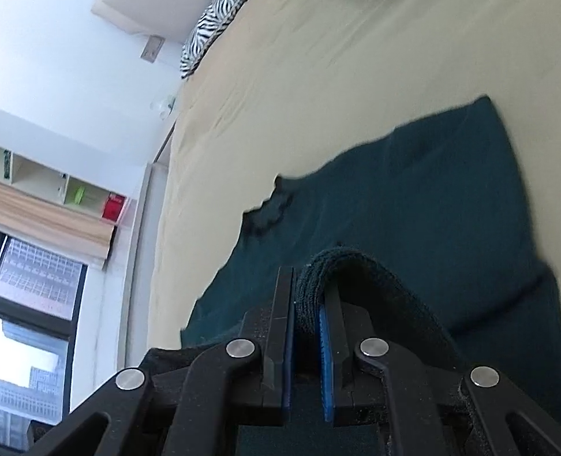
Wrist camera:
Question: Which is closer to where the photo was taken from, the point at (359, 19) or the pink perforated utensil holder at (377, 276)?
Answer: I can't find the pink perforated utensil holder in this picture.

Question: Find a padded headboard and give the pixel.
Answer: I can't tell, because I don't see any padded headboard.

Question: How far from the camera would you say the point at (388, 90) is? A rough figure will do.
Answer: It's 0.33 metres away.

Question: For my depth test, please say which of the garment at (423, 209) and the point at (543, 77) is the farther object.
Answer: The more distant is the garment at (423, 209).

